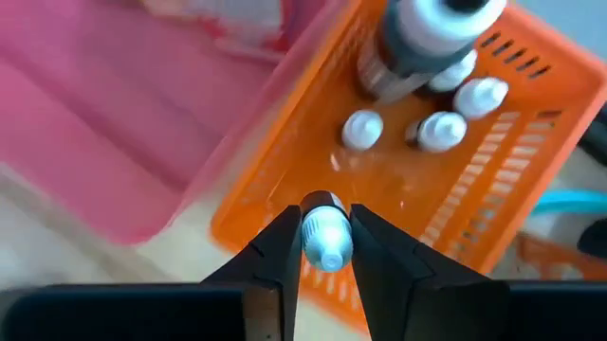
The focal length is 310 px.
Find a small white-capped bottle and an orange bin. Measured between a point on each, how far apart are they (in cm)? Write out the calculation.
Small white-capped bottle: pixel (325, 235), depth: about 9.0 cm
Orange bin: pixel (455, 189), depth: about 17.8 cm
Difference across the image: about 8.2 cm
Depth difference = 17.8 - 9.0 = 8.8 cm
Distance = sqrt(difference across the image^2 + depth difference^2) = sqrt(8.2^2 + 8.8^2) = 12.0 cm
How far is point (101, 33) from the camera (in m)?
0.186
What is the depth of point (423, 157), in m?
0.185
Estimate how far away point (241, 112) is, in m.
0.187
